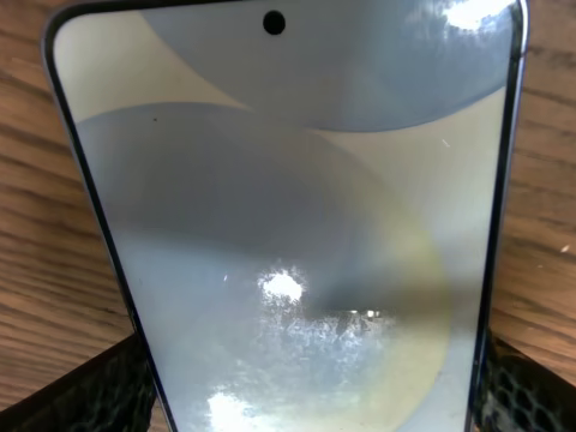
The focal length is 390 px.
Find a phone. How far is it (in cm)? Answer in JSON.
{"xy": [291, 125], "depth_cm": 6.5}
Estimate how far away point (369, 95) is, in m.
0.062
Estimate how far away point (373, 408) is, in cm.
9.1
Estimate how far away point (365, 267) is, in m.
0.076
